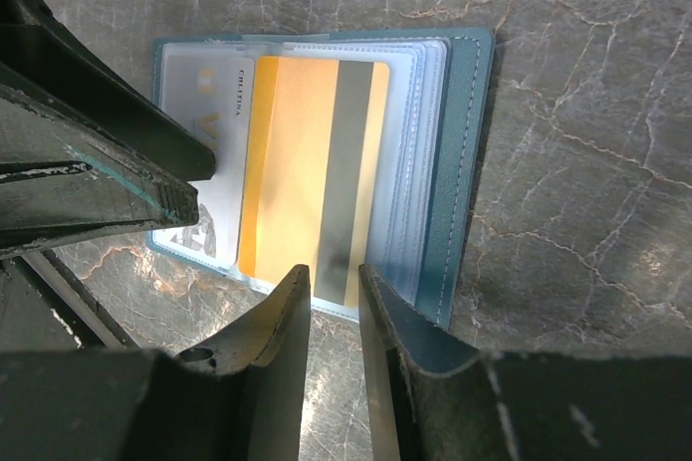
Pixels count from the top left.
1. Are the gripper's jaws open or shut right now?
The gripper is open, with a gap between its two fingers.
2. Relative to the hand, does the gold card at (302,172) fall on the left or right?
left
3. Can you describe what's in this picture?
A dark gripper hovers over a blue card holder with clear sleeves containing cards, lying on a grey marbled surface with pale veins.
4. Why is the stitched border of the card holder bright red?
It's blue-teal, not red.
